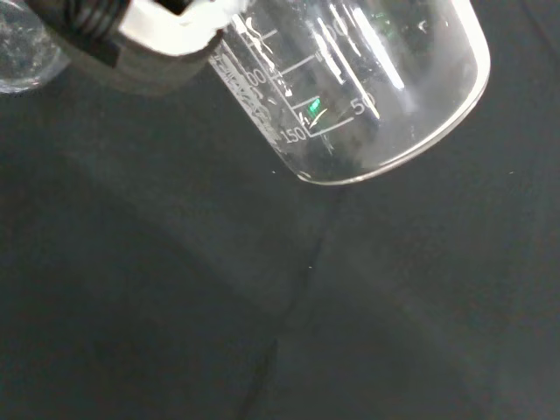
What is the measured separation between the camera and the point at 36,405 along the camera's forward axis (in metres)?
0.229

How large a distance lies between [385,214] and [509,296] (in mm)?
167

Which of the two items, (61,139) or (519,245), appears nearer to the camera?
(61,139)

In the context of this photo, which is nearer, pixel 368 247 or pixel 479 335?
pixel 368 247

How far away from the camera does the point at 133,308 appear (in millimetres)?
258

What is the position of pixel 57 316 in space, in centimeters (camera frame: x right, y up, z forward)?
(-9.9, -4.6, 23.7)

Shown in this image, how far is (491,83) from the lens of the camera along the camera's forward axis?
47.9 centimetres

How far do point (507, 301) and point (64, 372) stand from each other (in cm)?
36.8

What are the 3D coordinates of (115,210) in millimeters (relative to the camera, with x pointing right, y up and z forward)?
(-80, 0, 257)

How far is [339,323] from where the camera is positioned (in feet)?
1.116

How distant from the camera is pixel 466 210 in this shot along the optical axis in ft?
1.440

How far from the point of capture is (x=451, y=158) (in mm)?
433

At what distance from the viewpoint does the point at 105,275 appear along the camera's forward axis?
25.1 cm

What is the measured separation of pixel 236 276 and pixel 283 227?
0.145 ft

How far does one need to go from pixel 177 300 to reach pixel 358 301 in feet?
0.431

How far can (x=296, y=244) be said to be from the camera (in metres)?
0.324

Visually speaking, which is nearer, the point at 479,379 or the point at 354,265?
the point at 354,265
